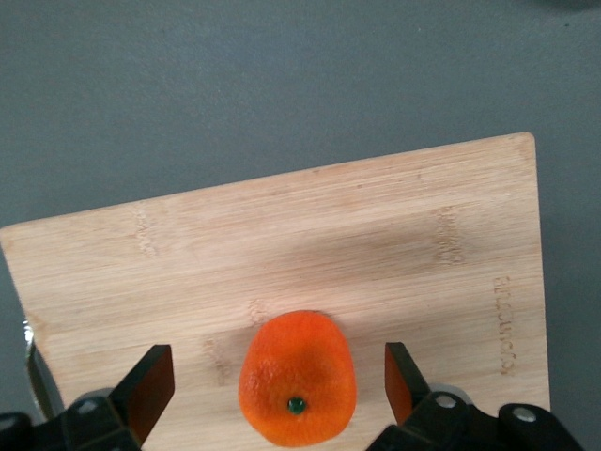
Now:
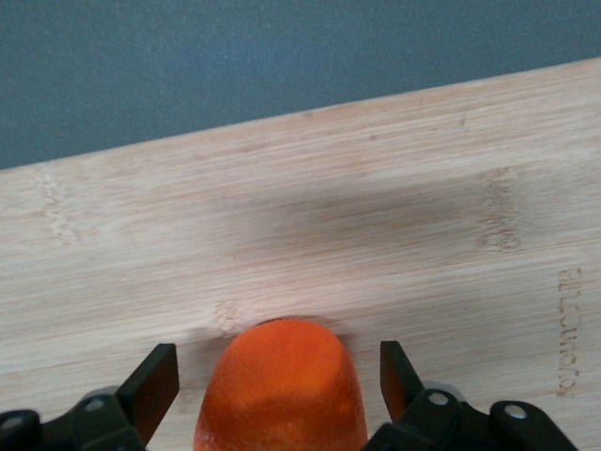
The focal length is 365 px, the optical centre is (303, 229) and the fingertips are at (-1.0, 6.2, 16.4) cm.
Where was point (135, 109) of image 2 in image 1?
[198, 165]
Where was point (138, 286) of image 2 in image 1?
[195, 287]
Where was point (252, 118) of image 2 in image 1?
[278, 173]
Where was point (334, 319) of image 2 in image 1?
[334, 313]
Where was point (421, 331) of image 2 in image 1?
[397, 322]
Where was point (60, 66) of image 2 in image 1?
[150, 138]
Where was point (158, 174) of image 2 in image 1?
[214, 209]
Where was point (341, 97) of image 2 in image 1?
[338, 158]
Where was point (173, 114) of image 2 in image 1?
[224, 169]
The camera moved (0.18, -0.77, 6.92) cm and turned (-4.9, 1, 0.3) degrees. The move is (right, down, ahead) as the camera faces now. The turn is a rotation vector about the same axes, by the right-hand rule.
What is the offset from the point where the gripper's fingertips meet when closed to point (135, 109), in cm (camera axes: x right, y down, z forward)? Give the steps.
Same point in image 1: (198, 165)
Lens distortion: small
With the camera's turn undone = (198, 165) rotated by (4.9, -1, -0.3) degrees = (189, 132)
Parallax in x = 189 - 135 = 54 px
Pixels from centre = 189 - 303 = -114 px
Depth = (focal length × move right - pixels from centre × move ahead) / parallax = (365 × 0.18 - (-114) × 6.92) / 54 = (65.7 - (-788.88)) / 54 = 854.58 / 54 = 15.8 cm
Right of the camera = (x - centre x) × depth / focal length = (135 - 303) × 15.8 / 365 = -7.3 cm
Down from the camera = (y - centre y) × depth / focal length = (109 - 229) × 15.8 / 365 = -5.2 cm
Offset = (right, down, depth) - fingertips = (-7.3, -5.2, 15.8) - (-1.0, 6.2, 16.4) = (-6.3, -11.4, -0.6) cm
Is that point where the fingertips would close? no
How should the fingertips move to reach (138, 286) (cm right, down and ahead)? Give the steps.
Same point in image 1: (195, 287)
Lens distortion: small
With the camera's turn undone = (195, 287) rotated by (4.9, -1, -0.3) degrees = (189, 256)
Parallax in x = 189 - 138 = 51 px
Pixels from centre = 189 - 303 = -114 px
Depth = (focal length × move right - pixels from centre × move ahead) / parallax = (365 × 0.18 - (-114) × 6.92) / 51 = (65.7 - (-788.88)) / 51 = 854.58 / 51 = 16.8 cm
Right of the camera = (x - centre x) × depth / focal length = (138 - 303) × 16.8 / 365 = -7.6 cm
Down from the camera = (y - centre y) × depth / focal length = (286 - 229) × 16.8 / 365 = 2.6 cm
Offset = (right, down, depth) - fingertips = (-7.6, 2.6, 16.8) - (-1.0, 6.2, 16.4) = (-6.6, -3.6, 0.4) cm
Is that point where the fingertips would close? no
